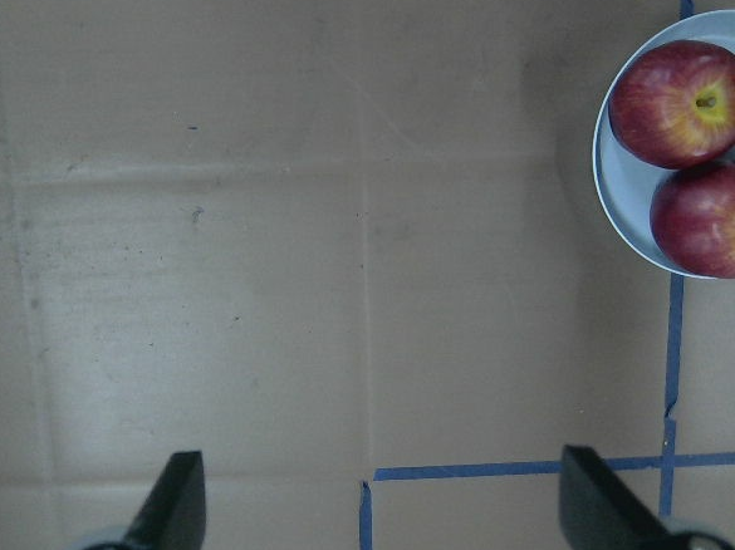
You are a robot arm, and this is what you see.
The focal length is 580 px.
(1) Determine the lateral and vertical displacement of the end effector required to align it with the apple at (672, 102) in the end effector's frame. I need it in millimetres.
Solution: Right 189 millimeters; up 130 millimeters.
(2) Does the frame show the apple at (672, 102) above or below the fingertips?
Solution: Above.
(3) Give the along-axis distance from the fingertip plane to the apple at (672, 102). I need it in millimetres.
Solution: About 198 millimeters.
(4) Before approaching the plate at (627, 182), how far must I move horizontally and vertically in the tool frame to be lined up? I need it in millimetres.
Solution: Right 194 millimeters; up 84 millimeters.
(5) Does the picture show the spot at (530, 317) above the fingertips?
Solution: Yes.
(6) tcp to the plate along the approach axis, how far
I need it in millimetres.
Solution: About 259 millimeters.
